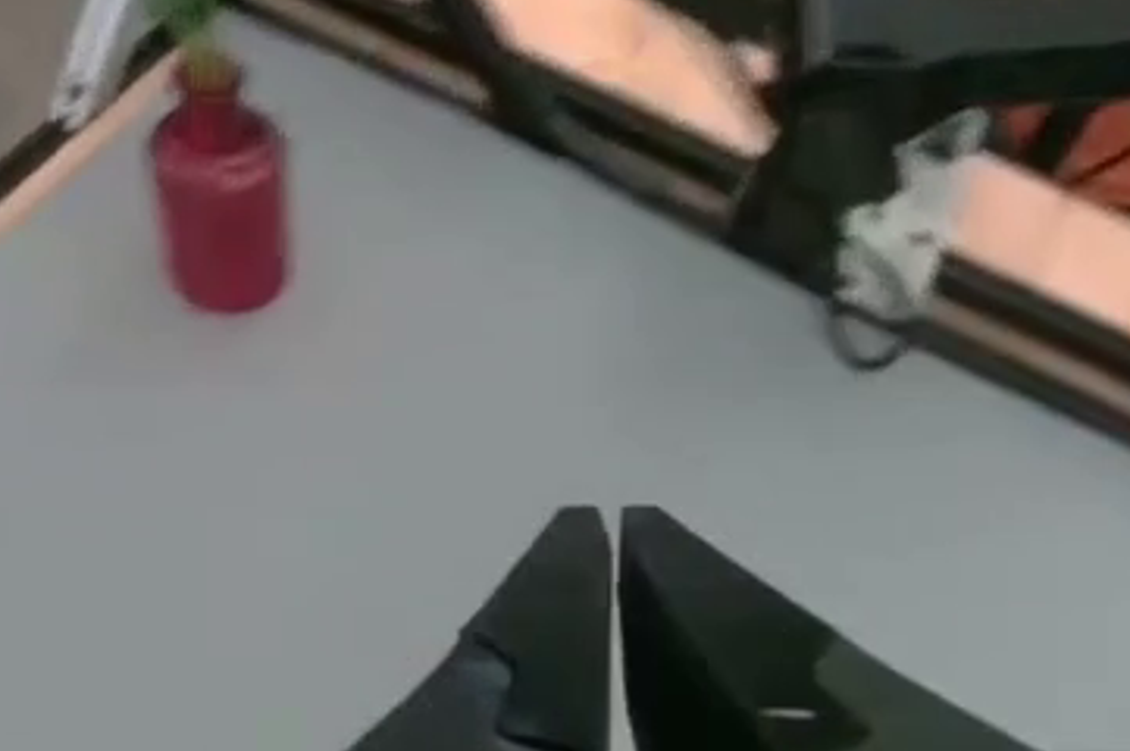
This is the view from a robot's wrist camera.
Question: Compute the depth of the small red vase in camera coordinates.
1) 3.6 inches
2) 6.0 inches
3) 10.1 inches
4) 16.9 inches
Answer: 4

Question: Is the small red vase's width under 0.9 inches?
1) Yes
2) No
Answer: 2

